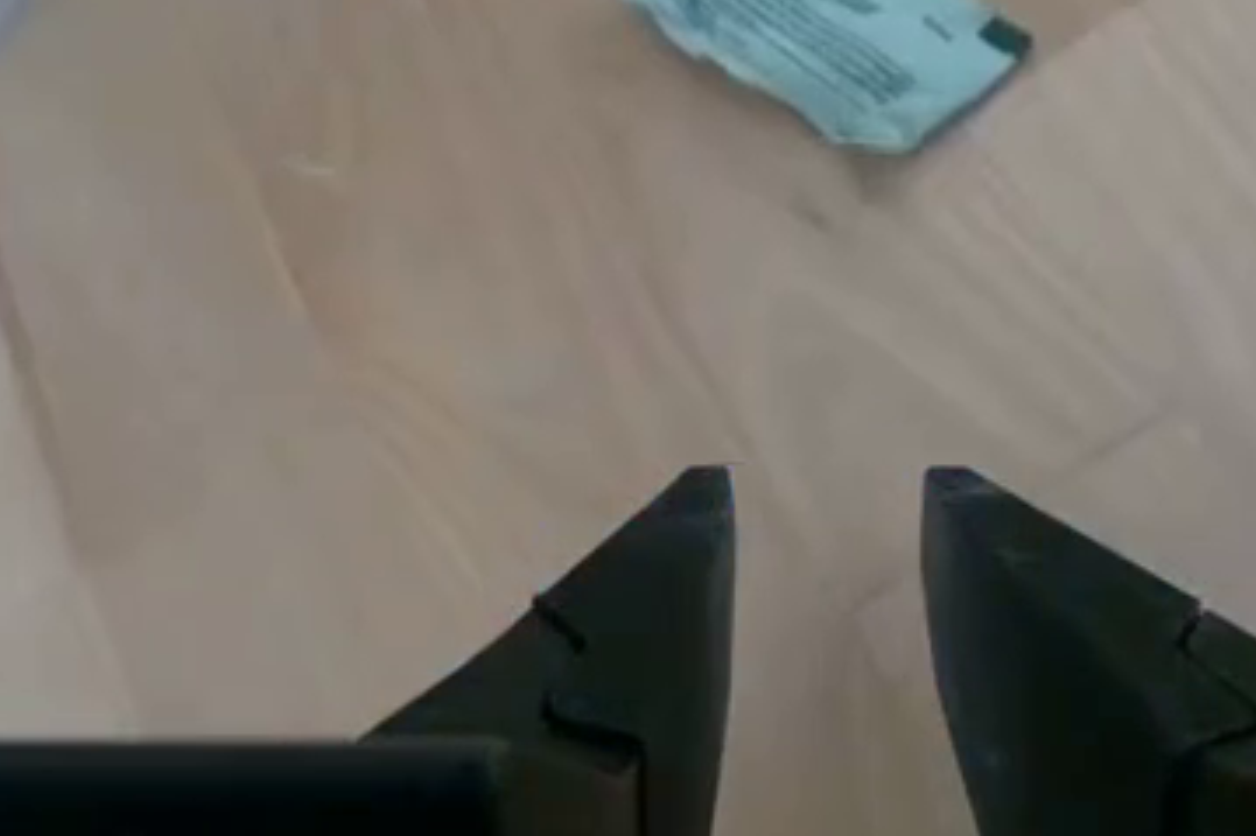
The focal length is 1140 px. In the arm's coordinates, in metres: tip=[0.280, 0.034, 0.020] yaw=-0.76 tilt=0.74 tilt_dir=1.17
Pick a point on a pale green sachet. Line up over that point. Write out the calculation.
Pale green sachet: at (865, 43)
Spot straight below the gripper: (876, 545)
Gap right in the image ≈ 0.002 m
Gap up in the image ≈ 0.064 m
Image right, in the arm's axes = (cos(yaw), sin(yaw)) = (cos(-0.76), sin(-0.76)) = (0.725, -0.689)
Image up, in the arm's axes = (-sin(yaw), cos(yaw)) = (0.689, 0.725)
Move = gap right × image right + gap up × image up = 0.002 × (0.725, -0.689) + 0.064 × (0.689, 0.725) = (0.046, 0.045) m
Goal = tip + move = (0.280, 0.034) + (0.046, 0.045) = (0.326, 0.079) m
Length of the move = √(0.046² + 0.045²) = 0.064 m
Already lined up (within 0.02 m)? 0.064 ≥ 0.02, so no
